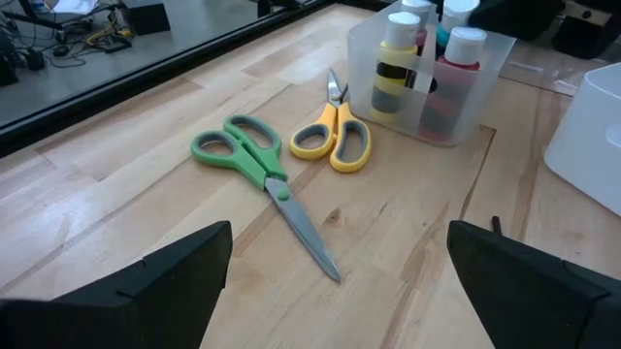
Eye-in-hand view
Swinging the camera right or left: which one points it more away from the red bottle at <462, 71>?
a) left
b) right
a
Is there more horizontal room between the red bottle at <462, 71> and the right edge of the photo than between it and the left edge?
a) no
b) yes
a
